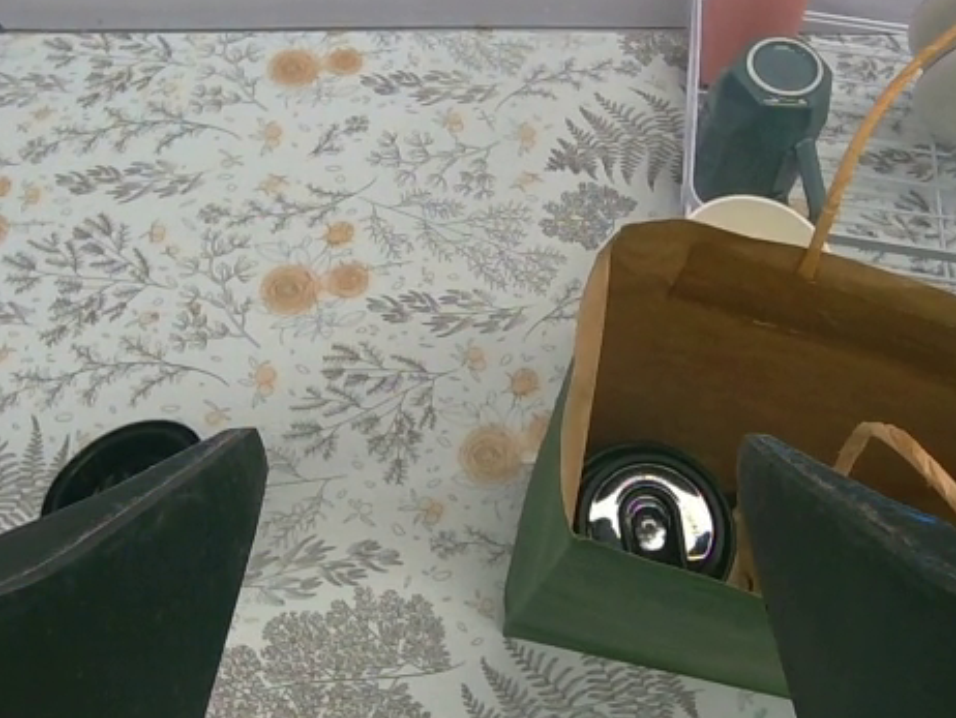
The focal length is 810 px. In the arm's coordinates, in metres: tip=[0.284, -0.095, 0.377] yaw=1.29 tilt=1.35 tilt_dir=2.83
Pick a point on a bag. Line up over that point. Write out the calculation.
Bag: at (717, 338)
Spot straight below the gripper: (444, 667)
Error right in the picture ≈ 0.101 m
Error up in the picture ≈ 0.104 m
Picture right, in the arm's axes = (cos(yaw), sin(yaw)) = (cos(1.29), sin(1.29)) = (0.277, 0.961)
Picture up, in the arm's axes = (-sin(yaw), cos(yaw)) = (-0.961, 0.277)
Move = error right × picture right + error up × picture up = 0.101 × (0.277, 0.961) + 0.104 × (-0.961, 0.277) = (-0.072, 0.126) m
Goal = tip + move = (0.284, -0.095) + (-0.072, 0.126) = (0.212, 0.031) m
Distance to move = √((-0.072)² + 0.126²) = 0.145 m
Lined up to begin with (within 0.02 m)? 0.145 ≥ 0.02, so no
